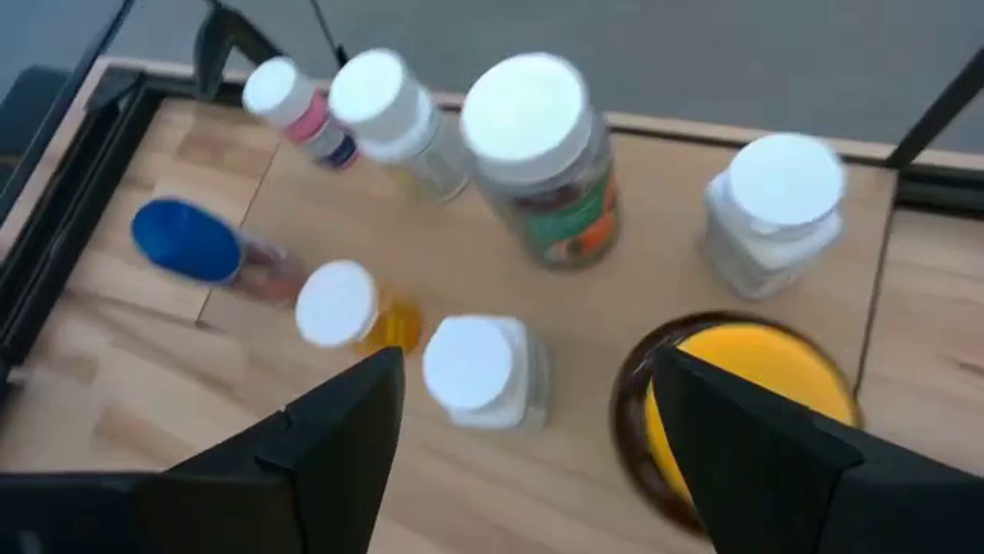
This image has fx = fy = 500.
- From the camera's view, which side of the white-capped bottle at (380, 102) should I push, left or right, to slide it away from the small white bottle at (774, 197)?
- right
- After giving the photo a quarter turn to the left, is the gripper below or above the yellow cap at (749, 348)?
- below
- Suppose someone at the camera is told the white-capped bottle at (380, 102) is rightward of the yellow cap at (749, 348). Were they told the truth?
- no
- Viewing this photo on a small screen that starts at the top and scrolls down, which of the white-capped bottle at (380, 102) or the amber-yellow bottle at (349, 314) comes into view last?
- the amber-yellow bottle
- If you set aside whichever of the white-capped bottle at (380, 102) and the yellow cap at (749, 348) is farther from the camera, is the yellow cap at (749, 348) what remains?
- yes
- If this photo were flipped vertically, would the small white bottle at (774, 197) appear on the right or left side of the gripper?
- right
